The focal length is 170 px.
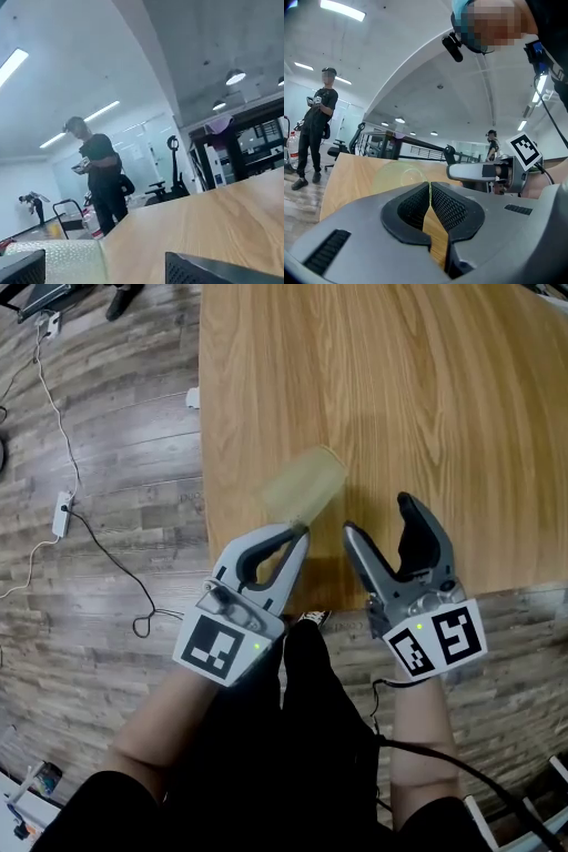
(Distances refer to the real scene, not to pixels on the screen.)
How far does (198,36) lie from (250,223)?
4164mm

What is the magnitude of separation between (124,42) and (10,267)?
393.7cm

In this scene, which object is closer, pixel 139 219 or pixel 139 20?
pixel 139 219

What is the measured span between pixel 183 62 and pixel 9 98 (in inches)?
167.37

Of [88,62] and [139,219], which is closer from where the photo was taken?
[139,219]

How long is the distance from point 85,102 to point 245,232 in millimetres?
4895

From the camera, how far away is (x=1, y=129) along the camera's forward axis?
368.3cm

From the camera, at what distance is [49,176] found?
5696 millimetres

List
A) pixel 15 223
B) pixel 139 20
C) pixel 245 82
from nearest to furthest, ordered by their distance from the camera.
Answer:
pixel 139 20
pixel 15 223
pixel 245 82

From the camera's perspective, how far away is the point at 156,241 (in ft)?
1.121

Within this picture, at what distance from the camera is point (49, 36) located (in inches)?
96.29

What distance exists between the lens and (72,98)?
4260mm

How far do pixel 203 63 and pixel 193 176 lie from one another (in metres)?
3.188

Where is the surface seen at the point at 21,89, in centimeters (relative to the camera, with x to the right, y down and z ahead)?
(-256.4, -128.1, 309.4)

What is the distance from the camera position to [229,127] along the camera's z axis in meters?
0.743

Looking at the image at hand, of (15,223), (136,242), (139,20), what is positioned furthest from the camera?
(15,223)

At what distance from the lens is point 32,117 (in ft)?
13.245

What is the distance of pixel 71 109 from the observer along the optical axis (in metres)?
4.615

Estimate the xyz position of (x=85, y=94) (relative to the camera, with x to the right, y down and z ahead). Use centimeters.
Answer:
(-149.7, -131.8, 436.2)

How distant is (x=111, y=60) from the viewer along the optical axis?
12.036ft

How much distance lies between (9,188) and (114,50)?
518.7 centimetres

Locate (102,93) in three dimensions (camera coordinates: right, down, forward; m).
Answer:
(-1.064, -1.379, 4.623)

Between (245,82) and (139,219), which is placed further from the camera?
(245,82)
